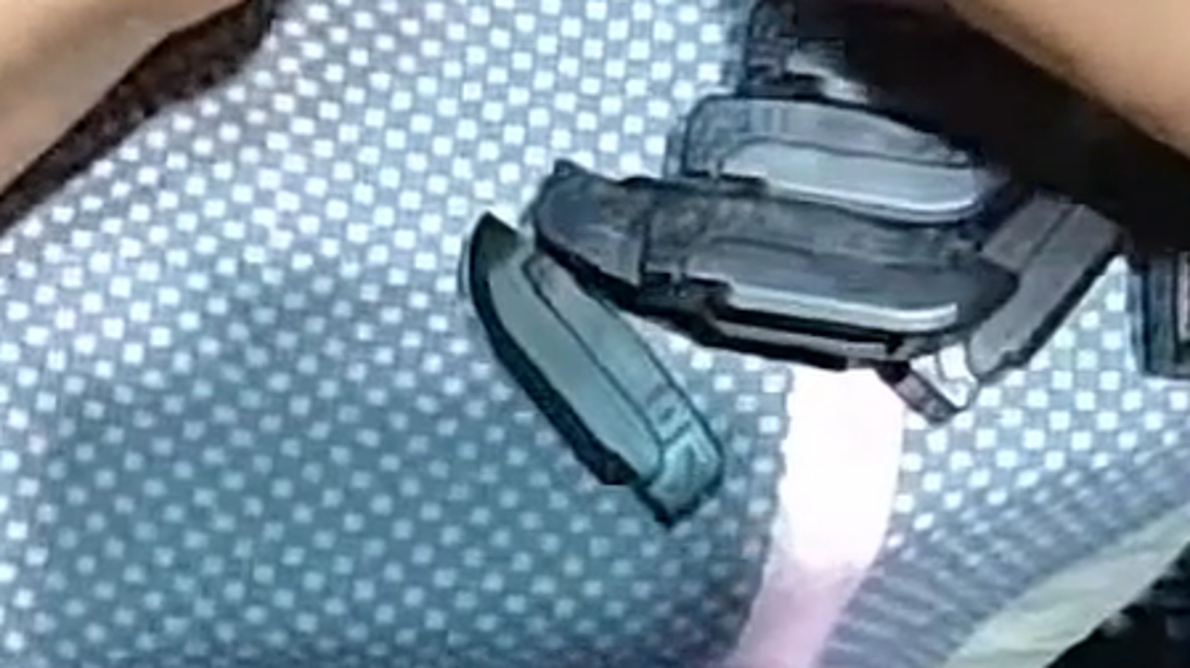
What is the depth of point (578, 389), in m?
0.280
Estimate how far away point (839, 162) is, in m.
0.290
